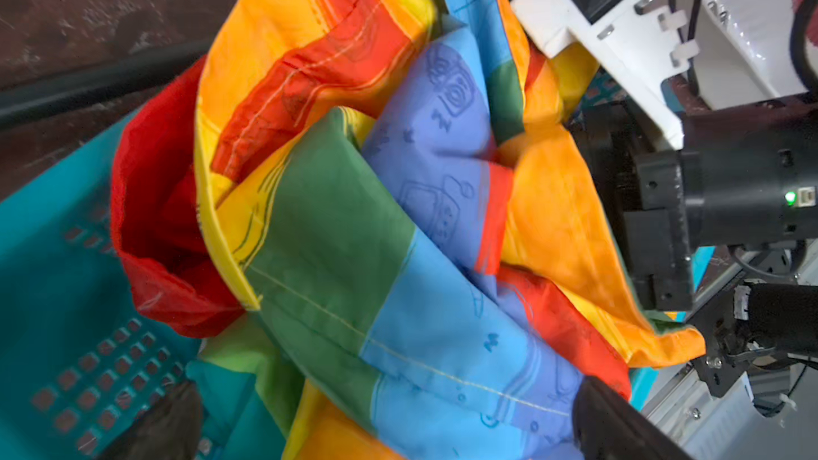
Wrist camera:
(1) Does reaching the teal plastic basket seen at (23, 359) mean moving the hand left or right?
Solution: Left
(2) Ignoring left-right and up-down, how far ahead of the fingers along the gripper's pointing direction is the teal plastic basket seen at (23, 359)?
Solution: 31 millimetres
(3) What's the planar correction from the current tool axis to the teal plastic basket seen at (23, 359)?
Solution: 130 millimetres to the left and 27 millimetres down
